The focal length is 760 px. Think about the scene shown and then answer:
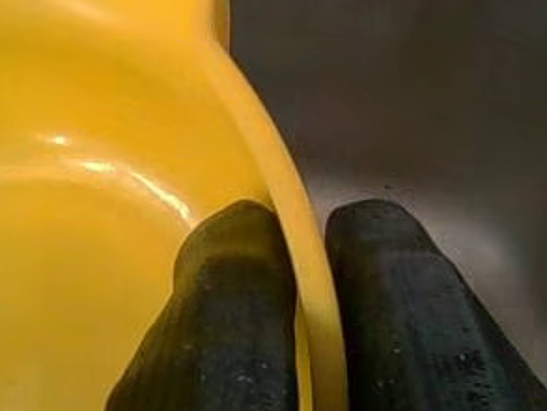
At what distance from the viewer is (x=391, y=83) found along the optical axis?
27.3 cm

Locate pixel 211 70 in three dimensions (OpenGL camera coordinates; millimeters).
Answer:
(-7, 15, -83)

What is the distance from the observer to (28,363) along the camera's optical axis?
0.400 ft

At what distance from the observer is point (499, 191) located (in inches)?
11.86

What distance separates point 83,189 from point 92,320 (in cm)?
2.4

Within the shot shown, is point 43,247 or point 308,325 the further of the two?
point 43,247

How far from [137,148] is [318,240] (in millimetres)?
63

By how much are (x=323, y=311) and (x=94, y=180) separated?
0.07m

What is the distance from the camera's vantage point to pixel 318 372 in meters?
0.07

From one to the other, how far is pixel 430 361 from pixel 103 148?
0.276ft

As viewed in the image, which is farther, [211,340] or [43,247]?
[43,247]

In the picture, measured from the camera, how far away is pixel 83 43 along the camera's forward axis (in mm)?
121

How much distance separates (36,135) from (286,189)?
0.07m

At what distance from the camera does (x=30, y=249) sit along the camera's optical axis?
5.02 inches

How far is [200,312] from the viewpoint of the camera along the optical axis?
6.7cm

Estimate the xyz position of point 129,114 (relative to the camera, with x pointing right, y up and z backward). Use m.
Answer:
(-0.024, 0.015, -0.124)

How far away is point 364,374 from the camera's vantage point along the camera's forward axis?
0.07 m

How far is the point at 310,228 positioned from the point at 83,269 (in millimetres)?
64

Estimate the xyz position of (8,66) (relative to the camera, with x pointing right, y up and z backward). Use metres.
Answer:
(-0.046, 0.024, -0.126)

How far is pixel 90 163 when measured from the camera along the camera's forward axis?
132 mm
